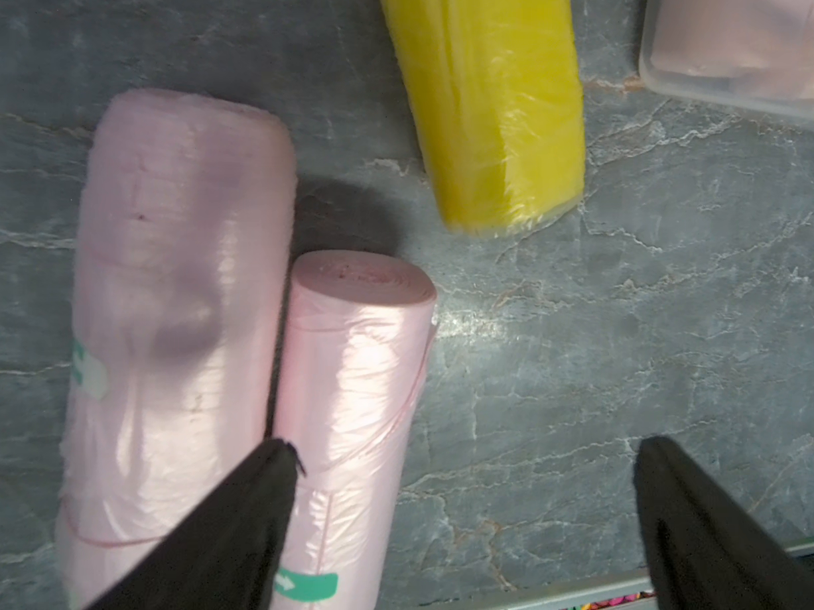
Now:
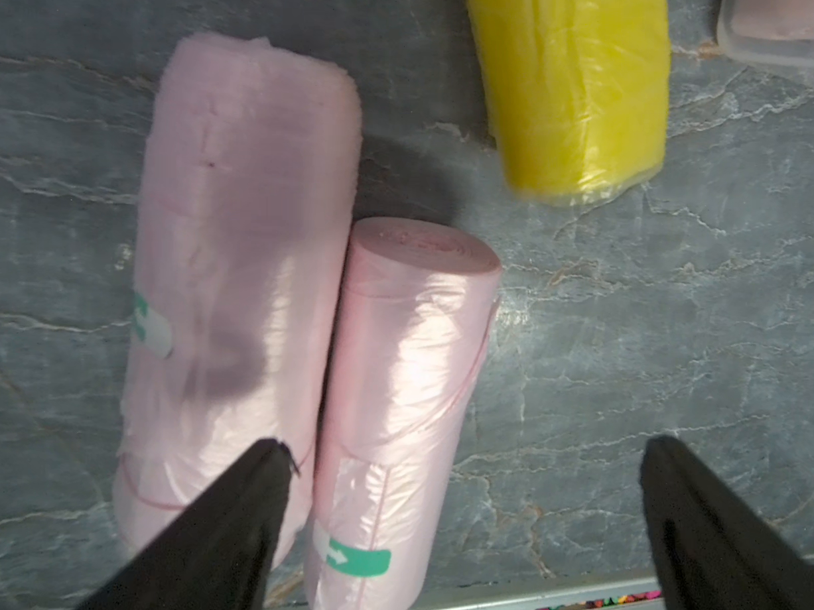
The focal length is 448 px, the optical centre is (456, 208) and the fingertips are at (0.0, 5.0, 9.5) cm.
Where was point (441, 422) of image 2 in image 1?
[381, 446]
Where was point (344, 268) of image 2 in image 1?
[284, 303]
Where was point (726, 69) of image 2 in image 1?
[651, 100]
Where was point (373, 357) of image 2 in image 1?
[312, 387]
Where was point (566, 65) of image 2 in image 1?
[482, 112]
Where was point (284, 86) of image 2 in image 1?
[212, 141]
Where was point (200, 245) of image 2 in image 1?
[133, 292]
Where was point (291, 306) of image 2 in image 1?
[227, 344]
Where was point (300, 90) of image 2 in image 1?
[228, 144]
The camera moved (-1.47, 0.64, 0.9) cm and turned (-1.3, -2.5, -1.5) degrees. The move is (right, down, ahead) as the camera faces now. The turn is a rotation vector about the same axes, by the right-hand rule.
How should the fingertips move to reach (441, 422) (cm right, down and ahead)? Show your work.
Same point in image 1: (381, 446)
Lens distortion: small
Without the rotation = (381, 446) rotated by (1.3, 2.5, 1.5) degrees = (396, 430)
Parallax in x = 396 - 441 = -45 px
Pixels from centre = 396 - 456 = -60 px
Depth = (focal length * move right - pixels from centre * move ahead) / parallax = (448 * (-1.47) - (-60) * 0.9) / (-45) = (-658.56 - (-54)) / (-45) = -604.56 / (-45) = 13.4 cm
Right of the camera ~ -0.5 cm
Down from the camera ~ 6.0 cm
From the fingertips = (right, down, depth) - fingertips = (-0.5, 6.0, 13.4) - (0.0, 5.0, 9.5) = (-0.5, 1.0, 3.9) cm
Between the fingers? no
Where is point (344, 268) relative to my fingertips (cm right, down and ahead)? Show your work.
Same point in image 1: (284, 303)
Lens distortion: small
Without the rotation = (284, 303) rotated by (1.3, 2.5, 1.5) degrees = (305, 287)
Parallax in x = 305 - 344 = -39 px
Pixels from centre = 305 - 456 = -151 px
Depth = (focal length * move right - pixels from centre * move ahead) / parallax = (448 * (-1.47) - (-151) * 0.9) / (-39) = (-658.56 - (-135.9)) / (-39) = -522.66 / (-39) = 13.4 cm
Right of the camera = (x - centre x) * depth / focal length = (344 - 456) * 13.4 / 448 = -3.4 cm
Down from the camera = (y - centre y) * depth / focal length = (268 - 208) * 13.4 / 448 = 1.8 cm
From the fingertips = (right, down, depth) - fingertips = (-3.4, 1.8, 13.4) - (0.0, 5.0, 9.5) = (-3.4, -3.2, 3.9) cm
Between the fingers? no
